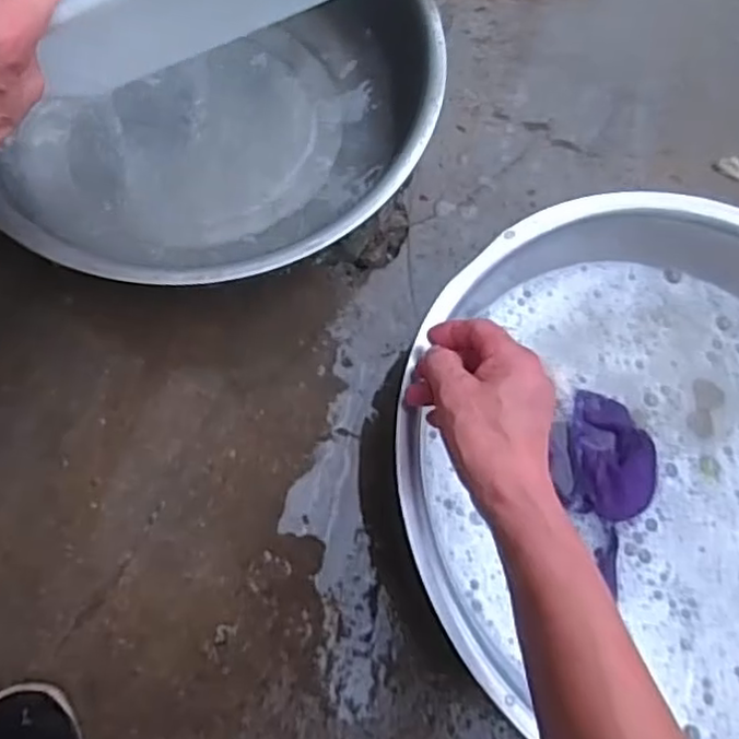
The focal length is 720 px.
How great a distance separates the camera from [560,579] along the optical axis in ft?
1.23

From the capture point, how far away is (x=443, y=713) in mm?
587

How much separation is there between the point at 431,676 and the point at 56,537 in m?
0.30

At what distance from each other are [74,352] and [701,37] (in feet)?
2.31

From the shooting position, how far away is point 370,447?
61.3cm

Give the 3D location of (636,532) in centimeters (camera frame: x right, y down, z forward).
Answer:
(18.8, 10.9, 59.5)

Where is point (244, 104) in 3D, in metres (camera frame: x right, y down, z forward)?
(-0.126, -0.265, 0.673)

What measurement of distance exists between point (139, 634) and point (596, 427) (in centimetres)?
37.8

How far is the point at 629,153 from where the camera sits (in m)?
0.72

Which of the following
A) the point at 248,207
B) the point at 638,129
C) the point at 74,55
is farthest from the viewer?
the point at 638,129

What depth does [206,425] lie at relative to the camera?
0.61m

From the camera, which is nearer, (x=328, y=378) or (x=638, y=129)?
(x=328, y=378)

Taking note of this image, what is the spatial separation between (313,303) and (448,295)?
0.484ft

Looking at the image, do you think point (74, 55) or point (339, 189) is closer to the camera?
point (74, 55)

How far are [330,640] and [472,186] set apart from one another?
41.2 cm

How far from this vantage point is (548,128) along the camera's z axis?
0.73 m

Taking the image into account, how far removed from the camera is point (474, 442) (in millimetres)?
428

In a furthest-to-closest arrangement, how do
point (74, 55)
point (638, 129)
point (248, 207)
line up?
1. point (638, 129)
2. point (248, 207)
3. point (74, 55)

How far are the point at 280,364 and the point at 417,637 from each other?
9.08 inches

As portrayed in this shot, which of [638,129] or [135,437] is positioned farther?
[638,129]

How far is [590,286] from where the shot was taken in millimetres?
637

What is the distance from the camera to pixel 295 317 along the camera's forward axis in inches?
25.75

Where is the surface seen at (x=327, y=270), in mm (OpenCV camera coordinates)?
(-43, -96, 666)
